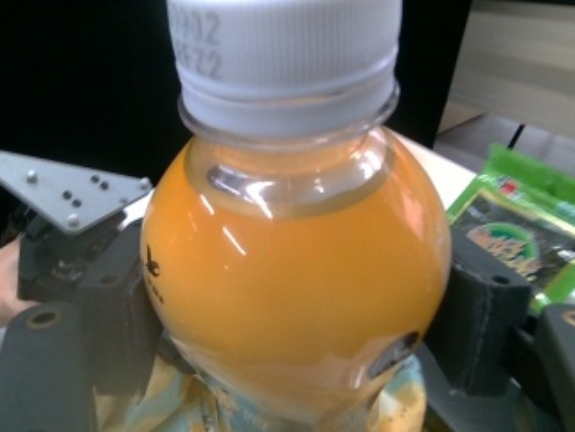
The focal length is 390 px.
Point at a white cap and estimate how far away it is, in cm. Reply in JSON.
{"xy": [283, 45], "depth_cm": 4.7}
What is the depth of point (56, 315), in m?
0.065
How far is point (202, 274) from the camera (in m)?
0.062
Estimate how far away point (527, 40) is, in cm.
129.8
